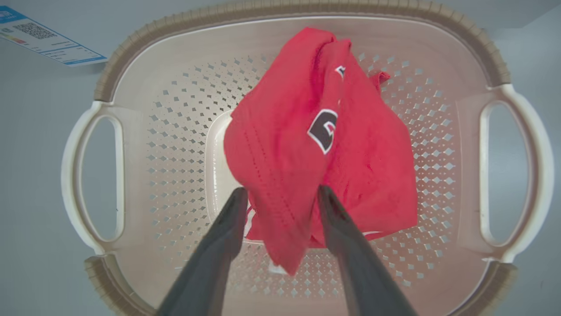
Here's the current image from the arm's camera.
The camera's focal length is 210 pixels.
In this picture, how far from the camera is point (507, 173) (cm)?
29.0 centimeters or so.
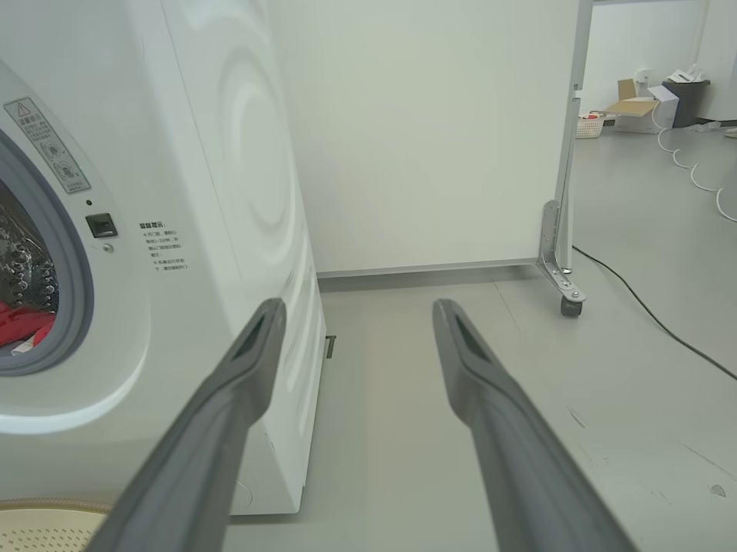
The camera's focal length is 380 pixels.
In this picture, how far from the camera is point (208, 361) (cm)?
36.4 centimeters or so.
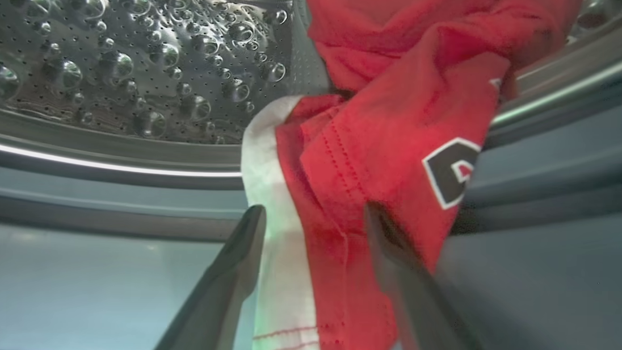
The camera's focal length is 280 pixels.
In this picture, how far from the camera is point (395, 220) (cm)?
9.2 centimeters or so.
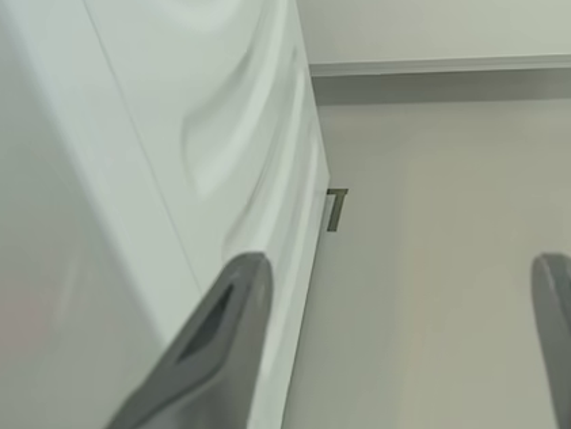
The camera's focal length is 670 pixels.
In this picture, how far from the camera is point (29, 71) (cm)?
27.3 centimeters or so.
